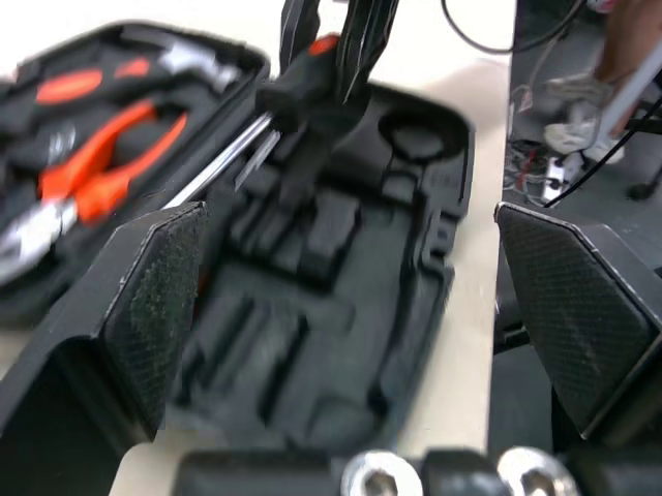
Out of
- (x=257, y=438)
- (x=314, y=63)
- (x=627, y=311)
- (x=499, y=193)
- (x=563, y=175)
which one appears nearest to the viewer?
(x=627, y=311)

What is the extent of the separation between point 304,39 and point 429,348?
18.4 centimetres

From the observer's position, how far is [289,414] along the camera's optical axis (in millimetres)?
163

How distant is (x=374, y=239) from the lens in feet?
0.746

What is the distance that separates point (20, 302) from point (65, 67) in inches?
7.04

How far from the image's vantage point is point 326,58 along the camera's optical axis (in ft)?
0.710

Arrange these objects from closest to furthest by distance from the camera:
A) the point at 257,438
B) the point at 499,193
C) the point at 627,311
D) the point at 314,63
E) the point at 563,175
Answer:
the point at 627,311 < the point at 257,438 < the point at 314,63 < the point at 499,193 < the point at 563,175

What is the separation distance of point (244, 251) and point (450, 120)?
0.165 m

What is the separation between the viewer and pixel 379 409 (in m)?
0.172

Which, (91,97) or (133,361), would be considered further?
(91,97)

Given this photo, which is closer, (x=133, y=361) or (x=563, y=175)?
(x=133, y=361)

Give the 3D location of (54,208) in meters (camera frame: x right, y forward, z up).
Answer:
(-0.137, 0.198, 0.019)

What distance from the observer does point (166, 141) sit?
232 mm

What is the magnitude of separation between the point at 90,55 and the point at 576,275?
1.079 ft

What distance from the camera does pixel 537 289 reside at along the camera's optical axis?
82 millimetres

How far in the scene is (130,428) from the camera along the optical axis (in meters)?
0.065

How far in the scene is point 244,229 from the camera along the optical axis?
0.212 m

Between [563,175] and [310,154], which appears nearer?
[310,154]

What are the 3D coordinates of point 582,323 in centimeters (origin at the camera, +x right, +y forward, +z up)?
(4.2, 6.8, -1.3)

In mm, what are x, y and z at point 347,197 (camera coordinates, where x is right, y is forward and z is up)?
(9, 239, 29)

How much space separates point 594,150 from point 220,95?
54.00 inches

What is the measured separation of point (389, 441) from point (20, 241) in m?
0.185

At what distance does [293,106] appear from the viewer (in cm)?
21.1
